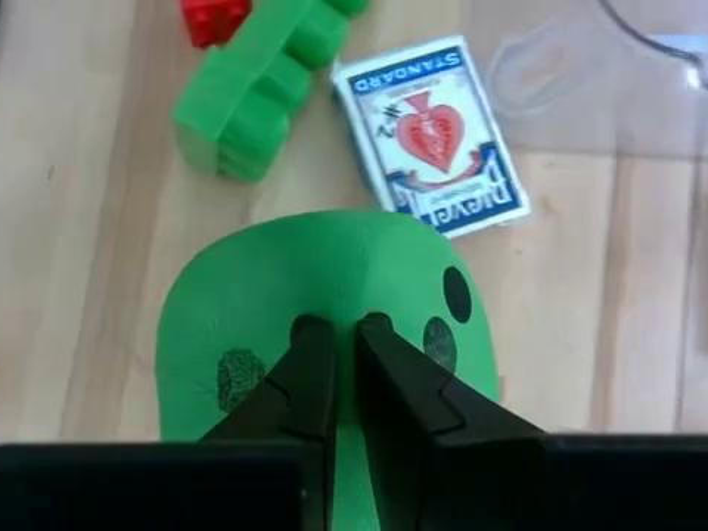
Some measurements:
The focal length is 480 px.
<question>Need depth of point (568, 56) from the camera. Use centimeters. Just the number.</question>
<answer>26.2</answer>
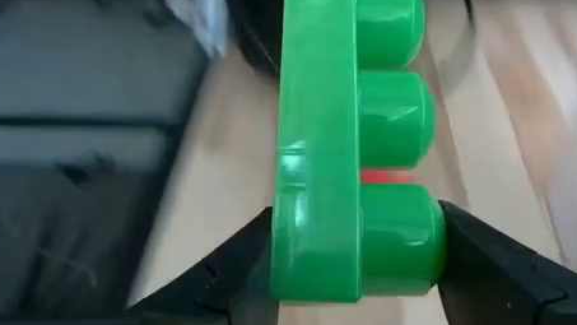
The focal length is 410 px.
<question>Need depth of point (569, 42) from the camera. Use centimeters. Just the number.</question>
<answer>34.4</answer>
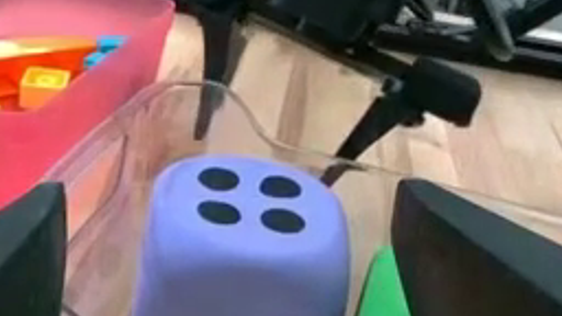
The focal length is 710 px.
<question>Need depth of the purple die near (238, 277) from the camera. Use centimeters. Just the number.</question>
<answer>27.1</answer>
